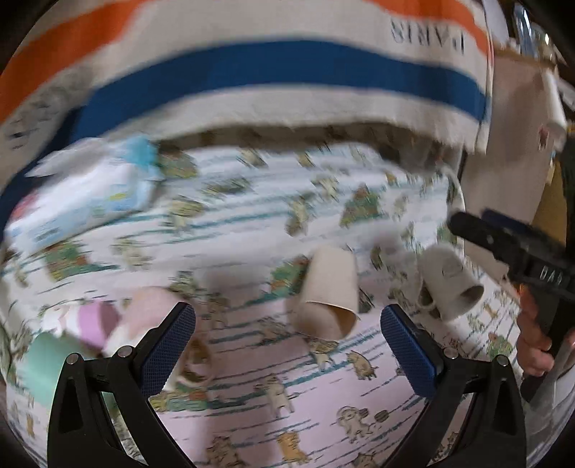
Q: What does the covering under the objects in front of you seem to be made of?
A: It seems to be made of printed fabric.
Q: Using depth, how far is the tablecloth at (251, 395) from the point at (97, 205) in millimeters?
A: 242
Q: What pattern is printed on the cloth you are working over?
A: The cloth is printed with small spotted or striped wild cats on a white background with wavy bands.
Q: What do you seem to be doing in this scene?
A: I seem to be reaching toward a pale pinkish-beige cup between my gripper's fingers, perhaps to pick it up.
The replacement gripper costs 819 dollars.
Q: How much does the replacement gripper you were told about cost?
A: 819 dollars
